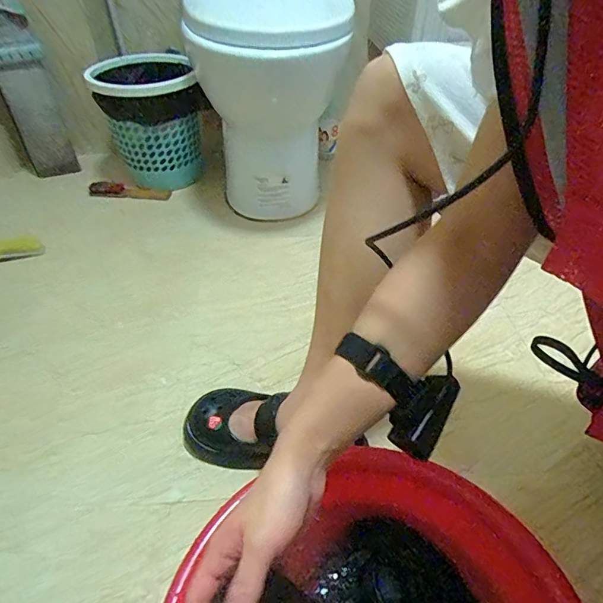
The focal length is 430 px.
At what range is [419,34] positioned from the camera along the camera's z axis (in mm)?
941

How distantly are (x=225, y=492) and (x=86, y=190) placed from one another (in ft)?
2.767

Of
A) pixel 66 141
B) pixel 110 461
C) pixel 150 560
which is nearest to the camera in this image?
pixel 150 560

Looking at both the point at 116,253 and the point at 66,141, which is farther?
the point at 66,141

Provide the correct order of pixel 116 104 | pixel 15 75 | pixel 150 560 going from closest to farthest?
pixel 150 560
pixel 116 104
pixel 15 75

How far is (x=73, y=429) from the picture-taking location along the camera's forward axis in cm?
64.0

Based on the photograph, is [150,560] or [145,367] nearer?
[150,560]

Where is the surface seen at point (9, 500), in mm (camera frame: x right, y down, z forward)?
(-379, 258, 563)

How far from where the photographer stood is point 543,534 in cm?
54.2

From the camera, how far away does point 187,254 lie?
92.0cm

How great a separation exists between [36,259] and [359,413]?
871 millimetres

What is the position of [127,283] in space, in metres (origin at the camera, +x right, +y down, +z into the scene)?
(-0.343, -0.035, 0.857)

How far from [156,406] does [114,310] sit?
22.9cm

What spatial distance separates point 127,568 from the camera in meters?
0.512

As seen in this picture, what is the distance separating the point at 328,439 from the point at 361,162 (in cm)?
28.0

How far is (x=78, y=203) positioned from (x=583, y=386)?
3.561 ft

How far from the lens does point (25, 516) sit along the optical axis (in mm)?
550

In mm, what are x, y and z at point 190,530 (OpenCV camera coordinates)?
(-139, 288, 545)

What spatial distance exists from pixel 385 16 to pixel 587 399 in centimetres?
128.4

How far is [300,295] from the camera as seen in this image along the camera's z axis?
86.0 cm

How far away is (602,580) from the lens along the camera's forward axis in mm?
508

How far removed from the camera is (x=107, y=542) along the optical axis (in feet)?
1.738

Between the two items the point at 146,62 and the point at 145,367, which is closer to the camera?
the point at 145,367
